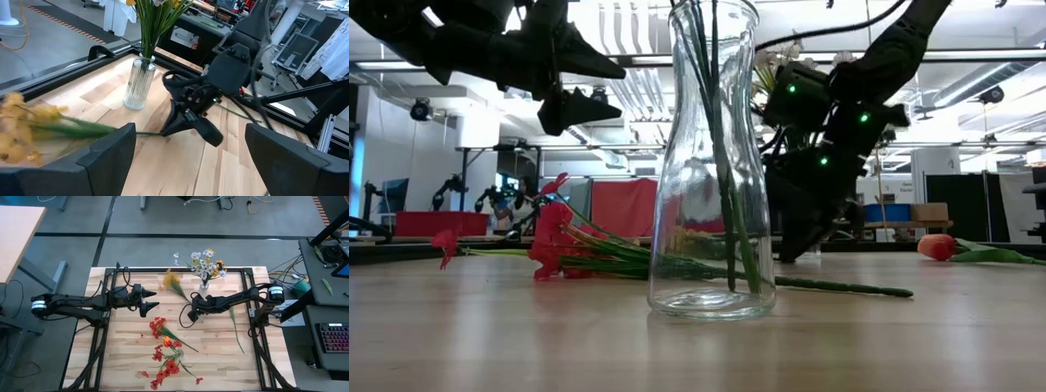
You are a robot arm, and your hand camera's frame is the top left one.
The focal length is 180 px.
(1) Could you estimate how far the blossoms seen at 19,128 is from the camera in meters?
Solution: It's 0.265 meters away.
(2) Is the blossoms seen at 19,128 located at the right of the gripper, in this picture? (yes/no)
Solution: No
